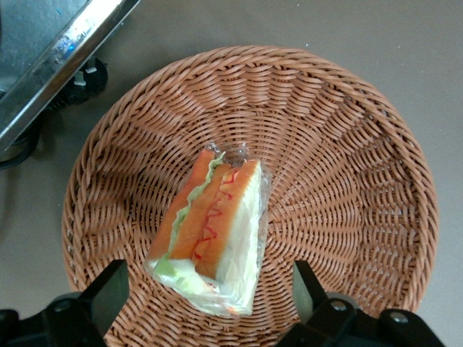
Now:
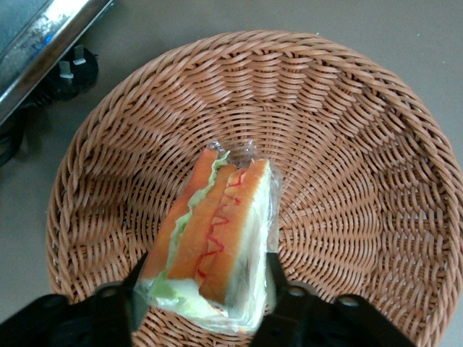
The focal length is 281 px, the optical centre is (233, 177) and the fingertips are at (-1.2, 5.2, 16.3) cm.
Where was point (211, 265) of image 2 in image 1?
[206, 248]
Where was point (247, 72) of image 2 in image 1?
[241, 81]
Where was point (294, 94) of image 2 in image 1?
[284, 101]
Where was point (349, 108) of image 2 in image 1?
[333, 114]
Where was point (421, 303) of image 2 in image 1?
[395, 290]
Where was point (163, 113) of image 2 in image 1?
[166, 117]
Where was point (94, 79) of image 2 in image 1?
[104, 85]
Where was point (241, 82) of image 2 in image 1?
[236, 90]
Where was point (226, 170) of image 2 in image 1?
[221, 169]
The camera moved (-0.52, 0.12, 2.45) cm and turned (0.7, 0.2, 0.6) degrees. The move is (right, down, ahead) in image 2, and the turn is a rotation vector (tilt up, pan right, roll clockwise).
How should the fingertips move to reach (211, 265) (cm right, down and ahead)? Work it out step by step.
Same point in image 1: (206, 248)
Lens distortion: small
Corrected for the turn = (206, 248) rotated by (-0.7, -0.2, -0.6) degrees = (206, 252)
Disparity in y = 252 - 265 = -13 px
Pixels from centre = 252 - 177 = 75 px
Depth = (focal length · move down - pixels from centre · move ahead) / disparity = (281 · 0.12 - 75 · 2.45) / (-13) = (33.72 - 183.75) / (-13) = -150.03 / (-13) = 11.5 cm
Right of the camera = (x - centre x) · depth / focal length = (211 - 233) · 11.5 / 281 = -0.9 cm
Down from the camera = (y - centre y) · depth / focal length = (265 - 177) · 11.5 / 281 = 3.6 cm
From the fingertips = (right, down, depth) - fingertips = (-0.9, 3.6, 11.5) - (-1.2, 5.2, 16.3) = (0.3, -1.6, -4.8) cm
Is that point where the fingertips would close? no
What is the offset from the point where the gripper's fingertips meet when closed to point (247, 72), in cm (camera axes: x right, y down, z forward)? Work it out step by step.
Same point in image 1: (241, 81)
Lens distortion: small
Corrected for the turn = (241, 81) rotated by (-0.7, -0.2, -0.6) degrees = (239, 85)
Disparity in y = 85 - 72 = 13 px
Pixels from centre = 85 - 177 = -92 px
Depth = (focal length · move down - pixels from centre · move ahead) / disparity = (281 · 0.12 - (-92) · 2.45) / 13 = (33.72 - (-225.4)) / 13 = 259.12 / 13 = 19.9 cm
Right of the camera = (x - centre x) · depth / focal length = (247 - 233) · 19.9 / 281 = 1.0 cm
Down from the camera = (y - centre y) · depth / focal length = (72 - 177) · 19.9 / 281 = -7.4 cm
From the fingertips = (right, down, depth) - fingertips = (1.0, -7.4, 19.9) - (-1.2, 5.2, 16.3) = (2.2, -12.6, 3.6) cm
Is that point where the fingertips would close? no
